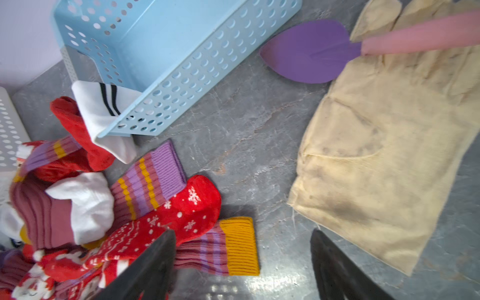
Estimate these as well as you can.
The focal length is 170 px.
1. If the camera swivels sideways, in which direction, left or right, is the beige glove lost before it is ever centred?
Left.
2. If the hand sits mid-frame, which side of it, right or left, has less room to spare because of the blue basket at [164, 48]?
Left.
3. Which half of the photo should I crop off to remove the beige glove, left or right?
Right.
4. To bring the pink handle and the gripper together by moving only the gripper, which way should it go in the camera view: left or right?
Right.
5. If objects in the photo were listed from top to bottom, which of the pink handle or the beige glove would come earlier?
The pink handle.
